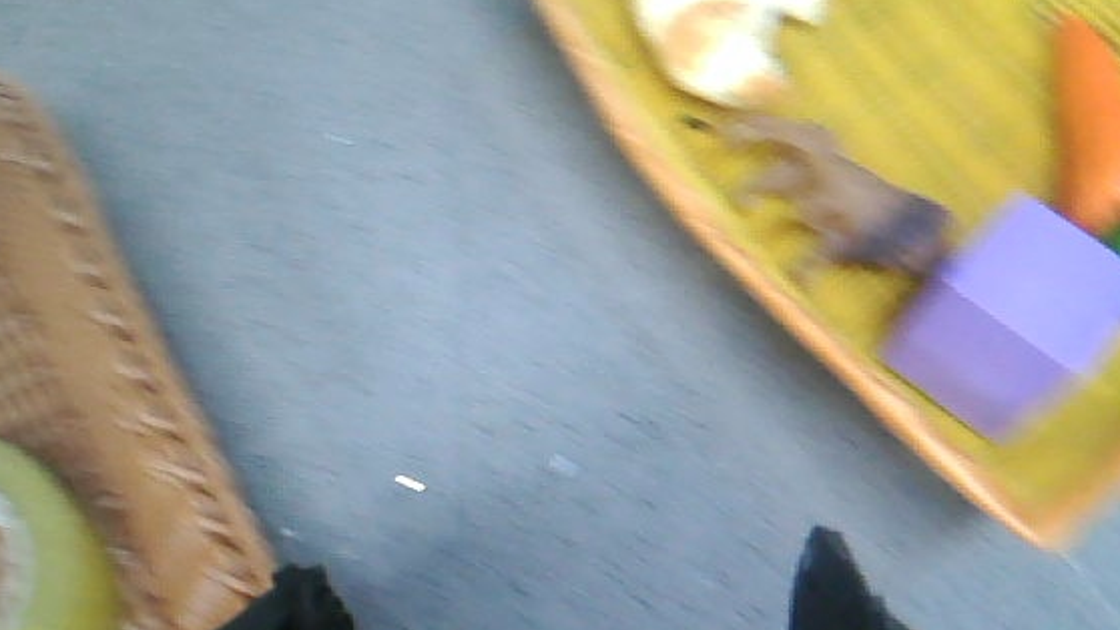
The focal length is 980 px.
Q1. Estimate the distance from the camera to the orange carrot at x=1116, y=177. I need it in inches. Roughly is fine. Answer in a sentence.
A1. I'd estimate 16 inches.

Q2. How about the purple block at x=1022, y=313, does it exceed 4.9 inches across?
A2. Nope.

Q3. What is the depth value of the brown basket at x=59, y=368, in inches? Roughly is fine. Answer in a sentence.
A3. It's 14 inches away.

